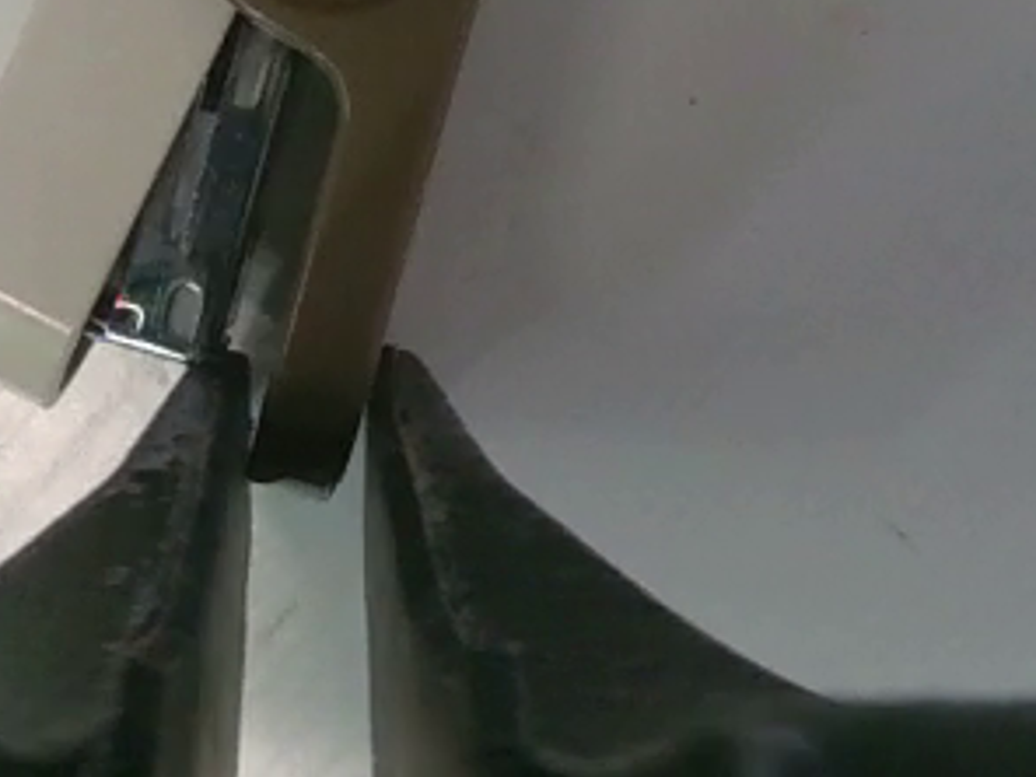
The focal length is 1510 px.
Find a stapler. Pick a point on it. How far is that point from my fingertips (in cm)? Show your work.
Where the fingertips would meet: pixel (305, 377), depth: about 14.9 cm
Stapler: pixel (183, 201), depth: about 13.0 cm
Forward = object depth - fingertip depth = 13.0 - 14.9 = -1.9 cm
Right of the fingertips: about -1.0 cm
Down from the fingertips: about -1.7 cm
Distance = sqrt(forward^2 + right^2 + down^2) = sqrt((-1.9)^2 + (-1.0)^2 + (-1.7)^2) = 2.7 cm
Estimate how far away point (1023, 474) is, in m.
0.146
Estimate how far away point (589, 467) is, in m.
0.150
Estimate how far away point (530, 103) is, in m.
0.147
